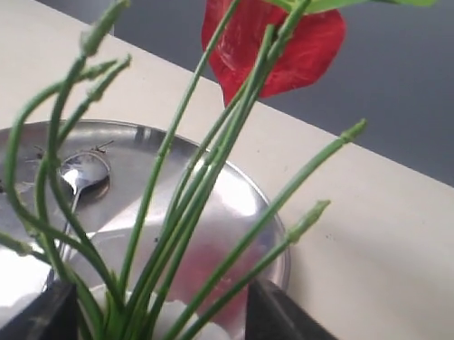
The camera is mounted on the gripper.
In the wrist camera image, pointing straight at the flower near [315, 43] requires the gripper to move up.
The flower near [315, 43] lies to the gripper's right.
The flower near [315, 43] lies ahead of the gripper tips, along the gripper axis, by 124 mm.
